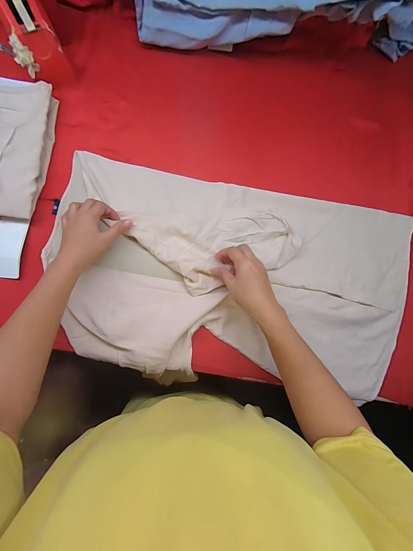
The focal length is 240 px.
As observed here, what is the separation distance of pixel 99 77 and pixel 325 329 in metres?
0.67

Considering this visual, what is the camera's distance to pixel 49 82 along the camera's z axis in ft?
1.41

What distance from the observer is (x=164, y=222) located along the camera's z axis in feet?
1.41

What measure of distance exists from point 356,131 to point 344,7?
21.6cm

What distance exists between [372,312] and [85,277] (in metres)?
0.54

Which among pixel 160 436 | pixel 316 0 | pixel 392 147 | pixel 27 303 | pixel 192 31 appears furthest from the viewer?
pixel 392 147

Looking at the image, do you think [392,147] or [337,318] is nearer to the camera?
[337,318]

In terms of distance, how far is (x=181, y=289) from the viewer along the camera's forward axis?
447 millimetres

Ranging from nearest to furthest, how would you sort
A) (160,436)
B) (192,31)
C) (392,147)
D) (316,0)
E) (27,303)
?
(160,436), (27,303), (316,0), (192,31), (392,147)

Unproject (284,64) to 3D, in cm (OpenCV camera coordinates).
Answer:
(16.8, -45.8, 54.6)

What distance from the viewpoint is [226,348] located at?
0.44m

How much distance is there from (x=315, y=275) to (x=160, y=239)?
306 millimetres

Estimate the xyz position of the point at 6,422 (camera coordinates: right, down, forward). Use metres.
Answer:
(-0.220, 0.162, 0.255)

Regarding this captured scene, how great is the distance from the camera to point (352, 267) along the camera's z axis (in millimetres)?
505

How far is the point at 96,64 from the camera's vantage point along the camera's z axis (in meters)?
0.48

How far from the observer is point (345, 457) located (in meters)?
0.27

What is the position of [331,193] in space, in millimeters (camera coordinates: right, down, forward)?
(279, -184, 569)

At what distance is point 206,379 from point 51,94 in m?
0.75

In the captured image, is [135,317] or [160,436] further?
[135,317]

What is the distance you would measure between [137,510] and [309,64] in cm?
78.5

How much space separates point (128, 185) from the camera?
1.495 feet

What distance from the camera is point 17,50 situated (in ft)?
1.26
